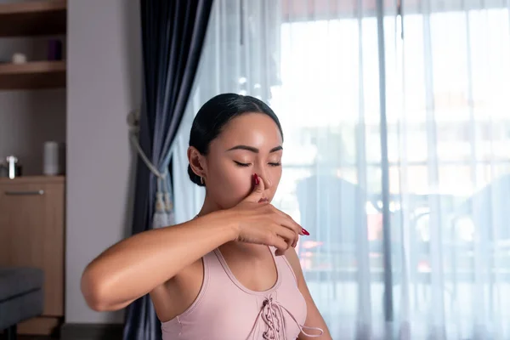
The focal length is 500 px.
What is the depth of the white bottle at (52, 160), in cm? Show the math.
Endpoints: (51, 141), (51, 175)
Physical size ~ 22.6 cm
Apparent size = 175 - 141 = 34 px
Distance = focal length * physical size / apparent size = 500 * 22.6 / 34 = 332.4 cm
